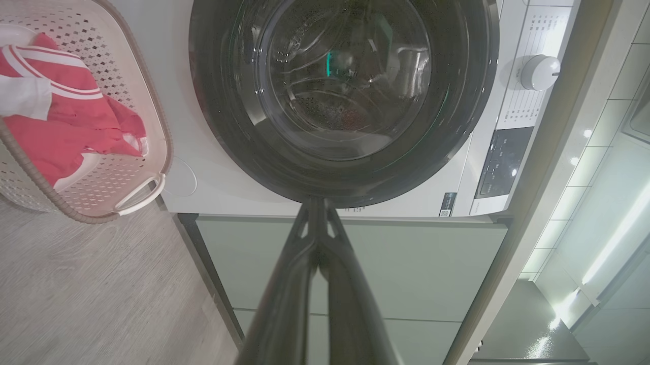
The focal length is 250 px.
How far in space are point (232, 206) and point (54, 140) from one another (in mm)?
359

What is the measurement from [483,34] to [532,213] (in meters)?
0.423

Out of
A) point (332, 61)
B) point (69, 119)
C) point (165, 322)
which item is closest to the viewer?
point (69, 119)

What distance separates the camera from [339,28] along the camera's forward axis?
0.442 metres

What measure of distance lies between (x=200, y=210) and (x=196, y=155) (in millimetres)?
165

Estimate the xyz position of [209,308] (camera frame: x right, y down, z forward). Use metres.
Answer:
(-0.440, 0.446, 0.941)

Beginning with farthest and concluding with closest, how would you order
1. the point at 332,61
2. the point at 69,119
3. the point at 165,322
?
the point at 165,322 → the point at 332,61 → the point at 69,119

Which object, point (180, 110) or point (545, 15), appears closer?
point (545, 15)

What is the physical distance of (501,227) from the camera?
609mm

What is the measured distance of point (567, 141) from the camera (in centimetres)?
47.5

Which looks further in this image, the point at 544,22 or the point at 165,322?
the point at 165,322

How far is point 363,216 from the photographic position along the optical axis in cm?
60.8

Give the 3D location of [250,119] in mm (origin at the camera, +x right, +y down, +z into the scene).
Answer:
(-143, -140, 474)

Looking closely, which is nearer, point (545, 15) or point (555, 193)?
point (545, 15)

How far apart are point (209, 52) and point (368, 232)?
1.705 feet

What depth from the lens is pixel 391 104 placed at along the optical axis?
0.476 meters

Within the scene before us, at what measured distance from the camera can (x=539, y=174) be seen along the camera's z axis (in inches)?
21.08

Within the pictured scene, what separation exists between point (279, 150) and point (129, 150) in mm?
290

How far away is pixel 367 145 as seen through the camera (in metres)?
0.525

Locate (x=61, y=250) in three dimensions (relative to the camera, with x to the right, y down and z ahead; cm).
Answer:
(-48.2, 10.6, 43.0)

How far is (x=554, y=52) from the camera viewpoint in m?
0.410

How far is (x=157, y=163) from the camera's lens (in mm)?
494

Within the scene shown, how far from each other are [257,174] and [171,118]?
220 mm
